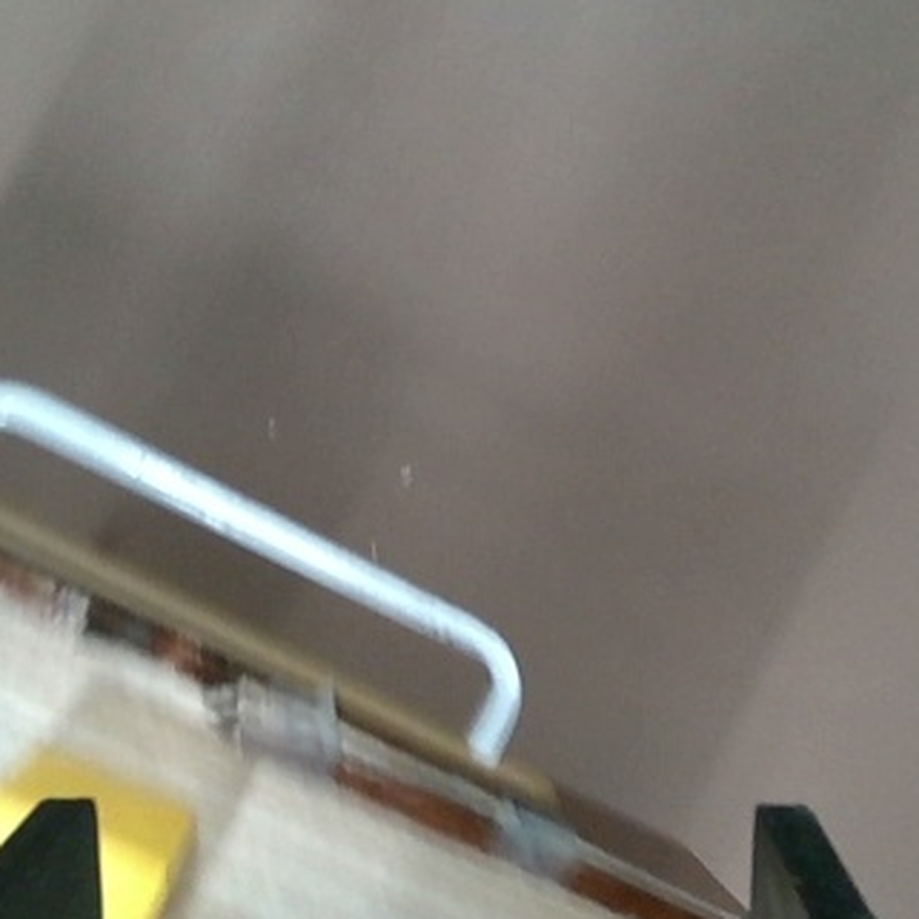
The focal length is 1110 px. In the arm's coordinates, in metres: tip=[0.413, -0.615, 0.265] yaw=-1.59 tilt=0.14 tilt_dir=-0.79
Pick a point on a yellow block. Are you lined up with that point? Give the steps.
Yellow block: at (135, 843)
Spot straight below the gripper: (404, 612)
Offset right in the picture ≈ -0.072 m
Offset up in the picture ≈ -0.039 m
Picture right, in the arm's axes = (cos(yaw), sin(yaw)) = (cos(-1.59), sin(-1.59)) = (-0.019, -1.000)
Picture up, in the arm's axes = (-sin(yaw), cos(yaw)) = (1.000, -0.019)
Move = offset right · picture right + offset up · picture up = -0.072 · (-0.019, -1.000) + (-0.039) · (1.000, -0.019) = (-0.038, 0.073) m
Goal = tip + move = (0.413, -0.615) + (-0.038, 0.073) = (0.375, -0.542) m
Distance to move = √((-0.038)² + 0.073²) = 0.082 m
Lined up (within 0.02 m)? 0.082 ≥ 0.02, so no
